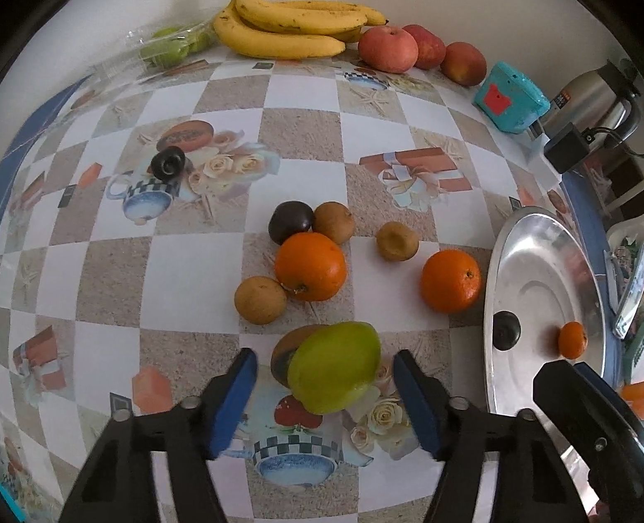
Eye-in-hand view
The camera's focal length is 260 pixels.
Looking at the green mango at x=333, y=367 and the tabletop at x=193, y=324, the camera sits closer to the green mango.
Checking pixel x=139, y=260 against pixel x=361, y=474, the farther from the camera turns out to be pixel x=139, y=260.
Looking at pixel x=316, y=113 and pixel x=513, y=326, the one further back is pixel x=316, y=113.
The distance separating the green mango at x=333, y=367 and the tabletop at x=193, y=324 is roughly 0.085 m.
